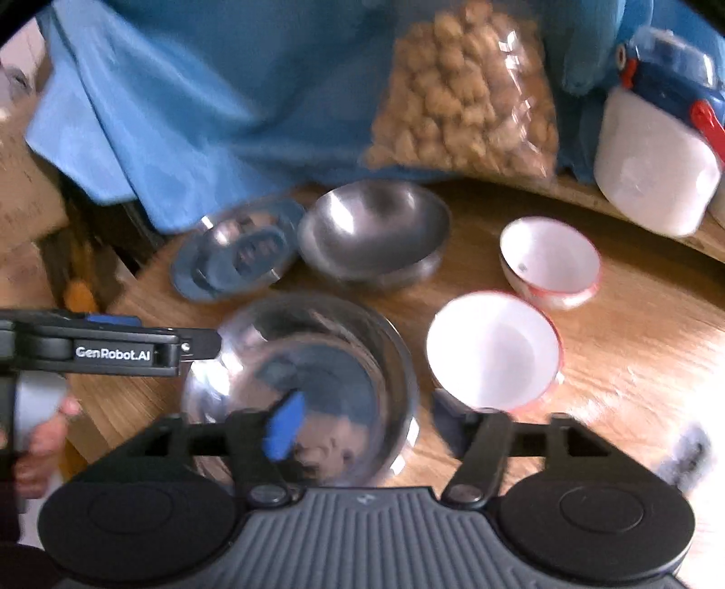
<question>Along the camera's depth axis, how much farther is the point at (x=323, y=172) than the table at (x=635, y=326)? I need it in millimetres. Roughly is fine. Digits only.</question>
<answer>137</answer>
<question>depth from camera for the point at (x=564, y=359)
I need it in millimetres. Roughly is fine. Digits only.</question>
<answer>216</answer>
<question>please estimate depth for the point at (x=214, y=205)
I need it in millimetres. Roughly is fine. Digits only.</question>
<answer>397</answer>
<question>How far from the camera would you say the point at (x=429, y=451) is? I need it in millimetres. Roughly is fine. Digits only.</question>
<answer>198</answer>
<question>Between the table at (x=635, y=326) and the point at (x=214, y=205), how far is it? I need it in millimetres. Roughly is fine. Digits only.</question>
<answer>492</answer>
